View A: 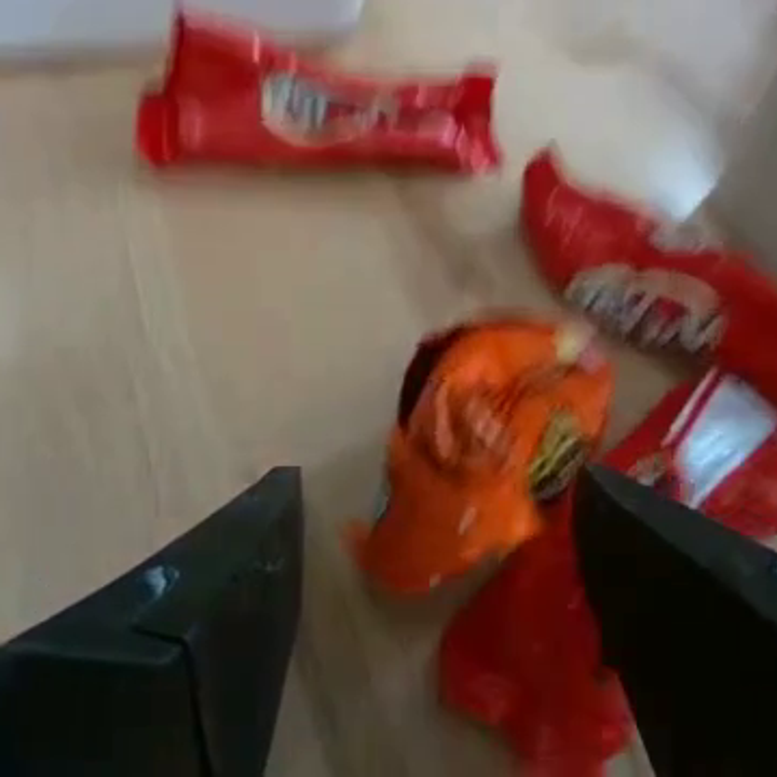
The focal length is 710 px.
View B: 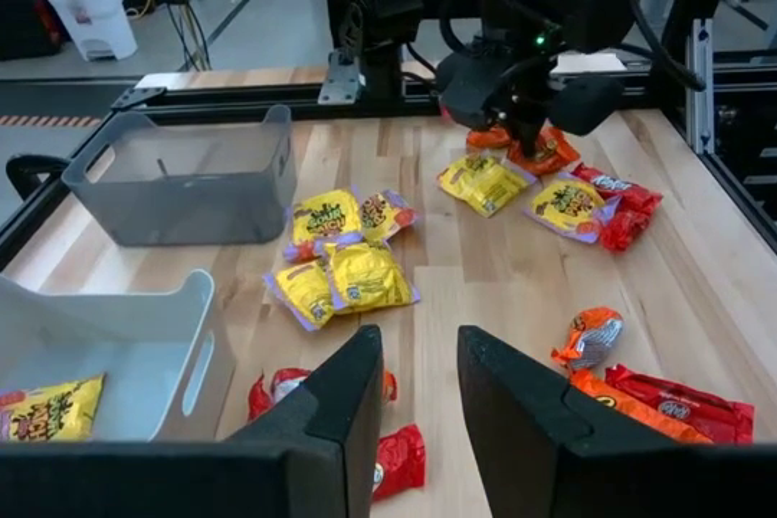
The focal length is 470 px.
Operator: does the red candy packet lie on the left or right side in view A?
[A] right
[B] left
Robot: [B] left
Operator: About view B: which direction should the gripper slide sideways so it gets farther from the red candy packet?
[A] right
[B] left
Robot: [B] left
